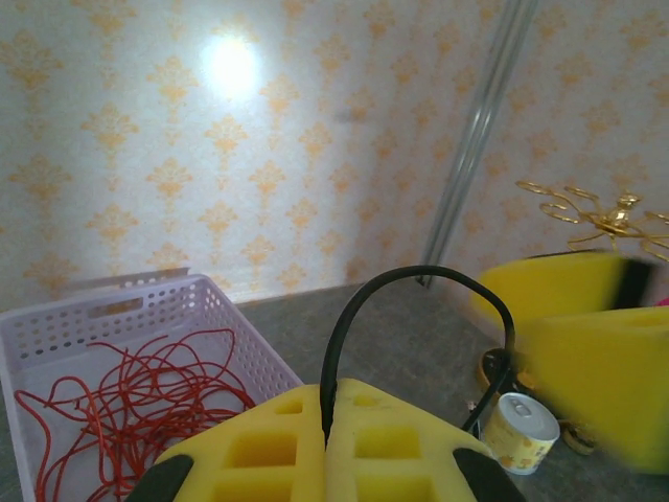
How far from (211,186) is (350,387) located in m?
0.536

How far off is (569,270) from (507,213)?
0.650m

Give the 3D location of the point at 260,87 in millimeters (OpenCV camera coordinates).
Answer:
(-92, -220, 549)

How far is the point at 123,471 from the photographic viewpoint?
0.408 m

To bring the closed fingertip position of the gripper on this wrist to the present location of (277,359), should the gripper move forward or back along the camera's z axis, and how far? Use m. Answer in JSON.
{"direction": "forward", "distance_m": 0.390}

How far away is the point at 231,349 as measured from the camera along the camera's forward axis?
529 millimetres

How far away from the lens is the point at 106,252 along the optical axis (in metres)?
0.545

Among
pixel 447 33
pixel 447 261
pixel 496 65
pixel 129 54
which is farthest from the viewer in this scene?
pixel 447 261

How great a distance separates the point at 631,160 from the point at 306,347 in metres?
0.561

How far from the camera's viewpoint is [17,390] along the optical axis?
1.332 feet

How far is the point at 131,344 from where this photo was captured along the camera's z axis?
1.828 feet

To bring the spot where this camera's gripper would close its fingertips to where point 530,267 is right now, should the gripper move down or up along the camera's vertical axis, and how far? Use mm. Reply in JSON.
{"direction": "up", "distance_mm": 28}

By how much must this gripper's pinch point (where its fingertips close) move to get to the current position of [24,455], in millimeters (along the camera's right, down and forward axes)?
(-248, 130, 237)

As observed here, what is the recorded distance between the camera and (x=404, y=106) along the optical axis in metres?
0.693

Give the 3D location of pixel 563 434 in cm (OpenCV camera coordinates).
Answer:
(32.8, 25.5, 57.0)

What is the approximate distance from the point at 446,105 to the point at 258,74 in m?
0.369

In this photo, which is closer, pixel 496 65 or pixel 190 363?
pixel 190 363

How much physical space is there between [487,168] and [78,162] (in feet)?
2.243

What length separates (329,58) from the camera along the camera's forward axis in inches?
22.85

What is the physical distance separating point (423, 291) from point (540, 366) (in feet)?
2.516

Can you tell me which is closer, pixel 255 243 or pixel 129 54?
pixel 129 54

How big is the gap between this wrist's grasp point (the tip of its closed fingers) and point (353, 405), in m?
0.017

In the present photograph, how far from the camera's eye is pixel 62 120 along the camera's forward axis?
1.473 ft

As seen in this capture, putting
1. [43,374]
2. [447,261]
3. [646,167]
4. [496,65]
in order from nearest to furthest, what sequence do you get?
[43,374]
[646,167]
[496,65]
[447,261]

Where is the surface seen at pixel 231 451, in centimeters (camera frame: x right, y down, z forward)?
(-1.6, 3.2, 6.5)

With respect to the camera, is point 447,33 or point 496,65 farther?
point 496,65

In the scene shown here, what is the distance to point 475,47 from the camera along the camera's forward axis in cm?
71.1
